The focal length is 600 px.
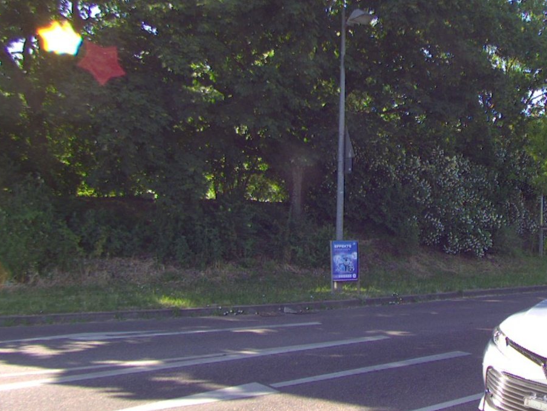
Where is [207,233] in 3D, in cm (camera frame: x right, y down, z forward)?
(-157, 67, 1485)

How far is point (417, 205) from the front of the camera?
20012 millimetres

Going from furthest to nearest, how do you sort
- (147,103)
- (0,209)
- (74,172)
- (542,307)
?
(74,172) > (0,209) > (147,103) > (542,307)

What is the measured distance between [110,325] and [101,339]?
1289 mm

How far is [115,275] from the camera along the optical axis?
45.0 ft

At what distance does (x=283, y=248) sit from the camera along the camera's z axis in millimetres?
15872

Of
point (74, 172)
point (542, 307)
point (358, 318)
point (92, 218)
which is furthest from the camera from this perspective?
point (74, 172)

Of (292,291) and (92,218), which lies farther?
(92,218)

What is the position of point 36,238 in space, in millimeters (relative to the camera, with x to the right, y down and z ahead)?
(-4856, 669, 13191)

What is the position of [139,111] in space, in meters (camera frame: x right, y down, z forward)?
(-2.58, -1.78, 12.35)

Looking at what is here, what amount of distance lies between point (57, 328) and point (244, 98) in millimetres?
6794

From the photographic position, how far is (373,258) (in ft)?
57.5

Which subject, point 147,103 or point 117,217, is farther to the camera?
point 117,217

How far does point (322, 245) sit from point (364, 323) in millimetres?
6463

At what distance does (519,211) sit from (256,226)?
1252 cm

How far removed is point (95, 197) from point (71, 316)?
22.7ft

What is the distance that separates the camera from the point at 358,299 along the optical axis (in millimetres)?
12647

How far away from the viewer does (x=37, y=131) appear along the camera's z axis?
662 inches

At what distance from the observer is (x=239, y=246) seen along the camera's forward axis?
15.5 meters

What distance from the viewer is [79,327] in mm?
9818

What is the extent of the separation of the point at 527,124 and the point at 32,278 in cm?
1969

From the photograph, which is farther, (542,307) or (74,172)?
(74,172)

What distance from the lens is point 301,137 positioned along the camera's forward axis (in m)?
16.8
